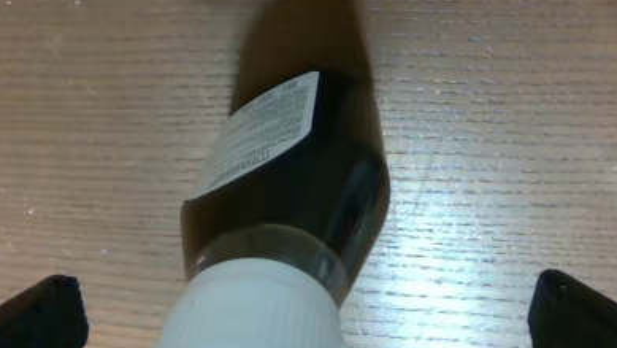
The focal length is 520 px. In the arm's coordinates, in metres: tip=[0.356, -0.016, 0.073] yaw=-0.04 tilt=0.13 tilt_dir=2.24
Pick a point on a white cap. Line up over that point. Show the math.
White cap: at (251, 331)
Spot straight below the gripper: (313, 129)
Offset right in the image: about -0.003 m
Offset up in the image: about 0.013 m (measured in the arm's xy plane; from this camera angle, the point appears below the landing spot)
Image right, in the arm's axes = (cos(yaw), sin(yaw)) = (cos(-0.04), sin(-0.04)) = (0.999, -0.040)
Image up, in the arm's axes = (-sin(yaw), cos(yaw)) = (0.040, 0.999)
Move = offset right * image right + offset up * image up = -0.003 * (0.999, -0.040) + 0.013 * (0.040, 0.999) = (-0.002, 0.013) m
New position = tip + move = (0.356, -0.016) + (-0.002, 0.013) = (0.354, -0.003) m
Distance to move = sqrt((-0.002)^2 + 0.013^2) = 0.013 m
Already lined up (within 0.02 m)? 0.013 < 0.02, so yes
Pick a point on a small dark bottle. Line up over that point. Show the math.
Small dark bottle: at (291, 174)
Spot straight below the gripper: (313, 129)
Offset right in the image: about -0.001 m
Offset up in the image: about 0.018 m (measured in the arm's xy plane; from this camera angle, the point appears below the landing spot)
Image right, in the arm's axes = (cos(yaw), sin(yaw)) = (cos(-0.04), sin(-0.04)) = (0.999, -0.040)
Image up, in the arm's axes = (-sin(yaw), cos(yaw)) = (0.040, 0.999)
Move = offset right * image right + offset up * image up = -0.001 * (0.999, -0.040) + 0.018 * (0.040, 0.999) = (0.000, 0.018) m
New position = tip + move = (0.356, -0.016) + (0.000, 0.018) = (0.356, 0.002) m
Distance to move = sqrt(0.000^2 + 0.018^2) = 0.018 m
Already lined up (within 0.02 m)? 0.018 < 0.02, so yes
